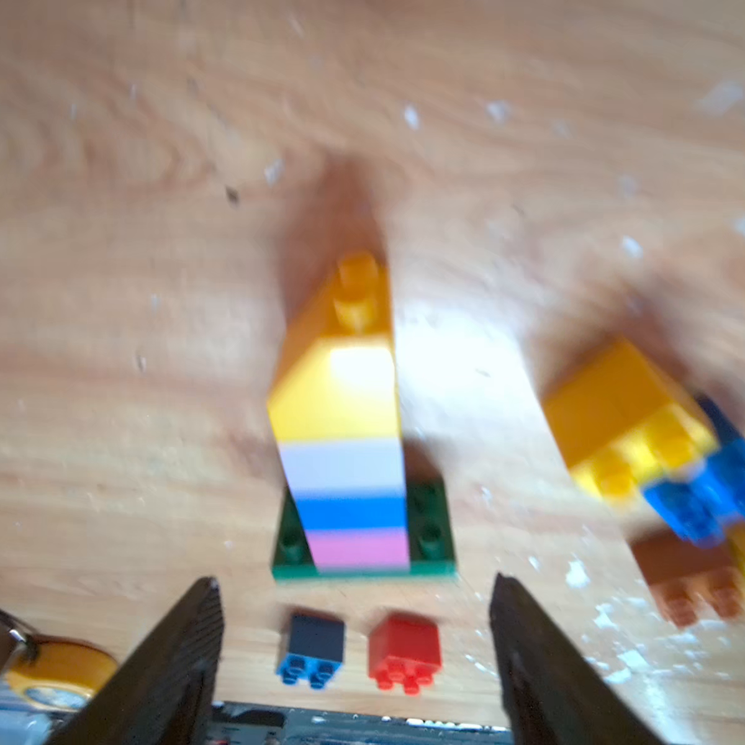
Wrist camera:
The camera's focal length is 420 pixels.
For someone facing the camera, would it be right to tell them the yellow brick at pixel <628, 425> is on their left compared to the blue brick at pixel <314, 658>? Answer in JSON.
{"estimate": "yes"}
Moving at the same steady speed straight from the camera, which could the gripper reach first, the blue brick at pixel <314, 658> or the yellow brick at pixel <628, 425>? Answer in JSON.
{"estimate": "the yellow brick"}
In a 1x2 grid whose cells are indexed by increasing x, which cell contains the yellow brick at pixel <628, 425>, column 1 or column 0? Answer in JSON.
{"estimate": "column 1"}
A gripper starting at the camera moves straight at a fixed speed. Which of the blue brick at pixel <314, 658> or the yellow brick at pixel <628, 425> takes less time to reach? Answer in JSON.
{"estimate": "the yellow brick"}
